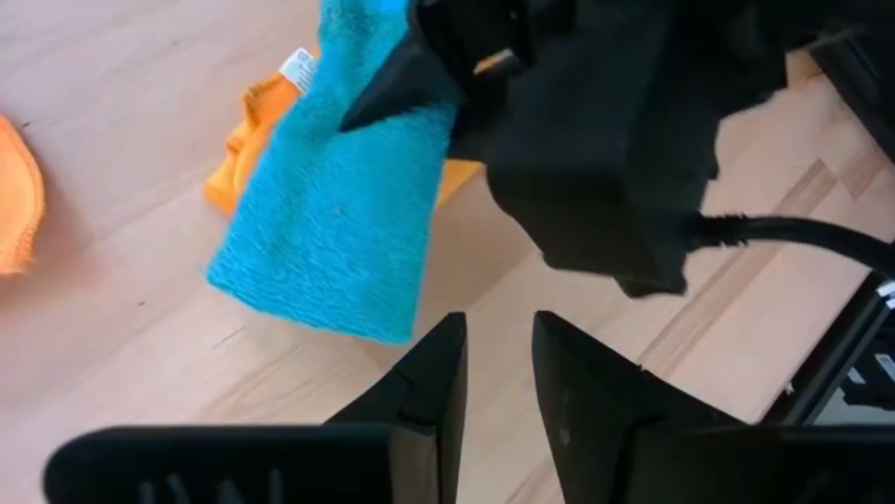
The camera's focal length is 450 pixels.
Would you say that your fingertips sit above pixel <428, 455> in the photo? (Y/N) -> Y.
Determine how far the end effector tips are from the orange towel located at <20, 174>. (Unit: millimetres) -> About 236 mm straight-line.
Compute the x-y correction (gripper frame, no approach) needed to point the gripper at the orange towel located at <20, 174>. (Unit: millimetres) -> Move the gripper 208 mm left and 21 mm up.
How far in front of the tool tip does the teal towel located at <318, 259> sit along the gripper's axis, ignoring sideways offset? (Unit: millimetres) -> Around 56 mm forward.
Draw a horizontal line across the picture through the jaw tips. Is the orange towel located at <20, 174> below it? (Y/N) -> N.
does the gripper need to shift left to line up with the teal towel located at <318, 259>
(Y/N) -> Y.
